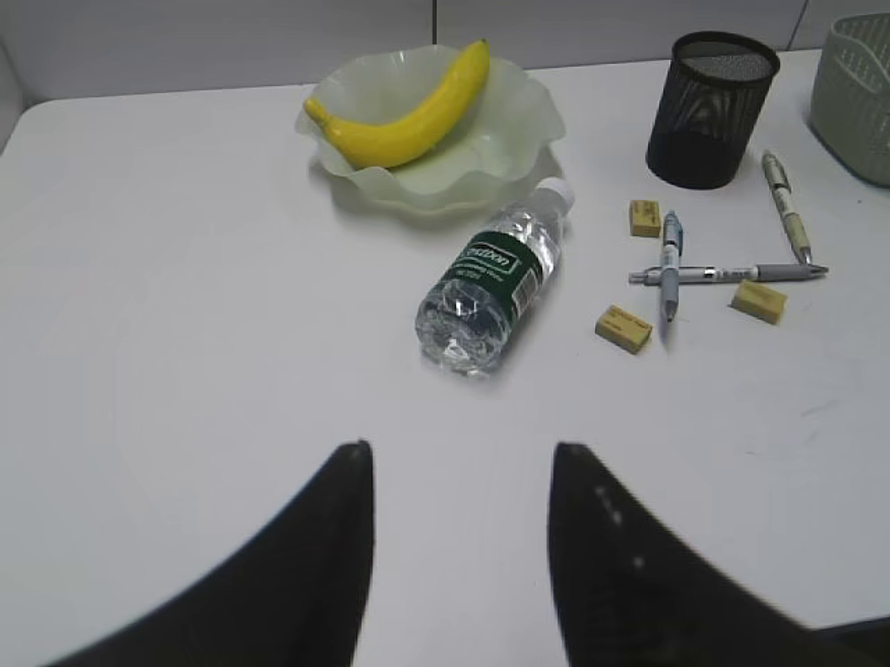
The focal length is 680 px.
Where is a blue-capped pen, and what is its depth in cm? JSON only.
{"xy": [672, 242], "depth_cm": 51.0}
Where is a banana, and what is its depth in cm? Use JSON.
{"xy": [391, 145], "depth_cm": 57.4}
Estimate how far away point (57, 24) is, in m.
0.62
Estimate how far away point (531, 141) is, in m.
0.58
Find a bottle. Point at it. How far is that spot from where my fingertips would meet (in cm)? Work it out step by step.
Where the fingertips would meet: at (460, 510), depth ≈ 12.0 cm
Bottle: at (467, 316), depth ≈ 41.6 cm
Ahead = object depth - fingertip depth = 41.6 - 12.0 = 29.6 cm
Right of the fingertips ≈ 1.1 cm
Down from the fingertips ≈ -3.1 cm
Total distance = sqrt(ahead^2 + right^2 + down^2) = sqrt(29.6^2 + 1.1^2 + (-3.1)^2) = 29.8 cm
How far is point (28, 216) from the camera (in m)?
0.55
